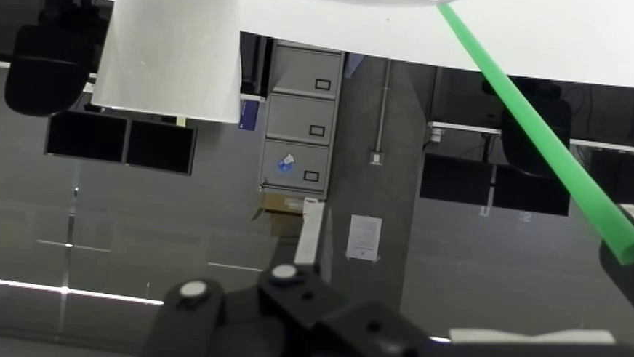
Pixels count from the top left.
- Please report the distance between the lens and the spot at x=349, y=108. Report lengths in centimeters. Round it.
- 334 cm
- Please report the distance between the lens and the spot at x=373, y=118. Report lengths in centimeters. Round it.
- 332 cm
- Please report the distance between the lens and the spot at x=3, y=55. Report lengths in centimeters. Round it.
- 334 cm
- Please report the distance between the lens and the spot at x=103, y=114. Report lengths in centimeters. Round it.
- 379 cm
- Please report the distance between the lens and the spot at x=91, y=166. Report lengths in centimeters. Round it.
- 411 cm
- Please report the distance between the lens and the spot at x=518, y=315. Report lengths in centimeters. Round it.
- 386 cm
